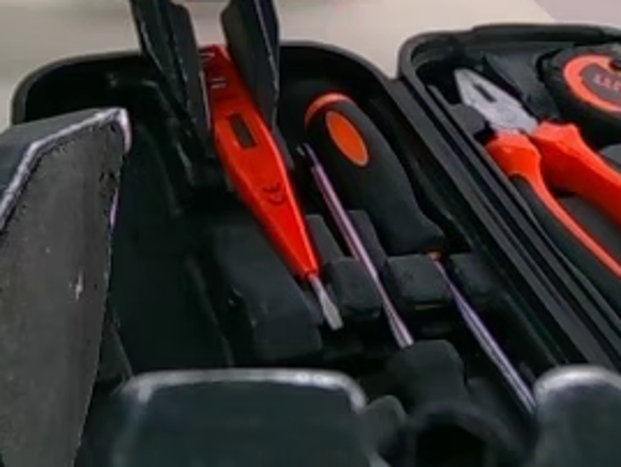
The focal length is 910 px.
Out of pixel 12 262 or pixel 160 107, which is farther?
pixel 160 107

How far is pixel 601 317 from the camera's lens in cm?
27.4

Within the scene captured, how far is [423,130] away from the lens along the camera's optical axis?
329 mm

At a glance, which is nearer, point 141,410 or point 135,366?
point 141,410

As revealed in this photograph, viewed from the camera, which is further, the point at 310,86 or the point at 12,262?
the point at 310,86

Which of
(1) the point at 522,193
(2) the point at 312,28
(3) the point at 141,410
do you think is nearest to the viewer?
(3) the point at 141,410

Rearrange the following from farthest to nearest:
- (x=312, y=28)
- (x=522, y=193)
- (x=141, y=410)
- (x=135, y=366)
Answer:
(x=312, y=28)
(x=522, y=193)
(x=135, y=366)
(x=141, y=410)

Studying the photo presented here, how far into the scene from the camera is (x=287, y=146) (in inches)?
12.86

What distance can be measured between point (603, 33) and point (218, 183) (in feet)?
0.720

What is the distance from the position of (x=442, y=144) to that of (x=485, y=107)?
0.043 metres

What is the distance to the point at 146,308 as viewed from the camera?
27.2 centimetres

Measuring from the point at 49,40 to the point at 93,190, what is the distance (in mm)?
308

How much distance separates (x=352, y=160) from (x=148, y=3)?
0.283 feet

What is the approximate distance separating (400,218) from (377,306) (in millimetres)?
42

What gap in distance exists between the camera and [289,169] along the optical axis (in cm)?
32.0

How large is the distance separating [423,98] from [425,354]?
0.124 meters

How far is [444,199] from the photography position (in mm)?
312

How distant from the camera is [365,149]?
31.9 centimetres

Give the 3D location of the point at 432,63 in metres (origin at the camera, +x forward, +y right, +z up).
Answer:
(0.388, 0.053, 0.074)

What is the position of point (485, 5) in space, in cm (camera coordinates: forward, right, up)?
(48.6, 9.6, 12.5)

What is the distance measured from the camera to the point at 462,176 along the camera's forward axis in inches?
12.36

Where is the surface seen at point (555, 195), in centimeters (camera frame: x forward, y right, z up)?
(34.2, 9.2, 1.5)

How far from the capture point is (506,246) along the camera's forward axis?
0.952 feet
